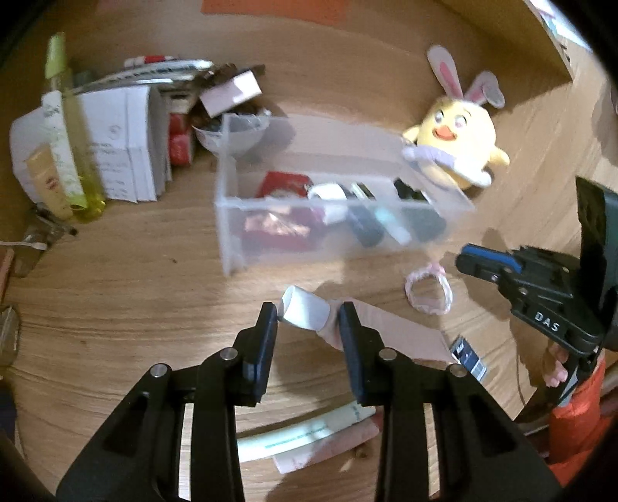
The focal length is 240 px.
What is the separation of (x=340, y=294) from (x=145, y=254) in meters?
0.182

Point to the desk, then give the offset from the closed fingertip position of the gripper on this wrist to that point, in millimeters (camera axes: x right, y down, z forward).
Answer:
[116, 292], offset (-163, 2, 20)

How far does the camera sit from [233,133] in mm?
242

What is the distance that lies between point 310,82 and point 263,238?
0.972 ft

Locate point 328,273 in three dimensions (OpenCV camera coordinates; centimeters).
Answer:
(1.7, 2.1, 21.3)

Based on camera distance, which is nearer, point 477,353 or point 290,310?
point 290,310

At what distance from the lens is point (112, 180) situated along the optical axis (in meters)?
0.190

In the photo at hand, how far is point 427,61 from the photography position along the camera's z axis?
0.969 ft

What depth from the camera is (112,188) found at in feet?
0.644

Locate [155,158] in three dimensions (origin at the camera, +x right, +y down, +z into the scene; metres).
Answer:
(-0.160, -0.095, 0.197)

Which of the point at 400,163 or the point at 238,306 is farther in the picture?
the point at 400,163

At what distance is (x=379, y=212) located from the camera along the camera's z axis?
177 millimetres

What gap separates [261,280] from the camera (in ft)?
0.636

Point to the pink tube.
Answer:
[389,332]

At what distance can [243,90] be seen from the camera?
23.6 cm

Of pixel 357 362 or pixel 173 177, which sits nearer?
pixel 357 362

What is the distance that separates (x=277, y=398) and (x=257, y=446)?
40 millimetres

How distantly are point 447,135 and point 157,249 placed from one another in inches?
17.21

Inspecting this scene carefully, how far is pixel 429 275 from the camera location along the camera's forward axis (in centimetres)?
23.7
